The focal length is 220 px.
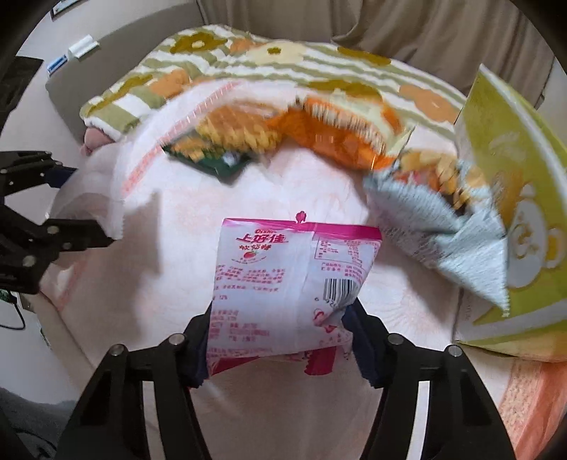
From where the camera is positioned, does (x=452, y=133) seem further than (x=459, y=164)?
Yes

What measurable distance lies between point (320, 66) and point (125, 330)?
0.987 metres

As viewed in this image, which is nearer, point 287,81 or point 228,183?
point 228,183

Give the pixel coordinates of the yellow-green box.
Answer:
[510, 198]

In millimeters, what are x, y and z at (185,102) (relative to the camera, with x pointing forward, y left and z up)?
(258, 151, 212)

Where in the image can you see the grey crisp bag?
[439, 244]

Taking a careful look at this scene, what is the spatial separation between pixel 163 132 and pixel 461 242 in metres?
0.321

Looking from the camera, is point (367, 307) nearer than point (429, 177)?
No

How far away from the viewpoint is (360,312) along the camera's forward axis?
0.092m

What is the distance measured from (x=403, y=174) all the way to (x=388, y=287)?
0.081 m

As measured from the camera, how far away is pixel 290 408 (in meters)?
0.108

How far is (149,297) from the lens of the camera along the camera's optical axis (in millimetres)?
142

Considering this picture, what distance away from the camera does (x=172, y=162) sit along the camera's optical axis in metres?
0.200

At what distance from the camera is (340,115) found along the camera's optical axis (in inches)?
5.53

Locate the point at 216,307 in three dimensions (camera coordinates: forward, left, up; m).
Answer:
(0.089, 0.029, -0.029)

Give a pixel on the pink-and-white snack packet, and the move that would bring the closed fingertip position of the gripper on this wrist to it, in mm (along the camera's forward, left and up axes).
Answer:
(291, 280), offset (-30, -2, 18)

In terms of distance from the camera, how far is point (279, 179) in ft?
0.593

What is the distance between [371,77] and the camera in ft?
2.063

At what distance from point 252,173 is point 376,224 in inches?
4.45

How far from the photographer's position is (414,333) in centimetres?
12.2
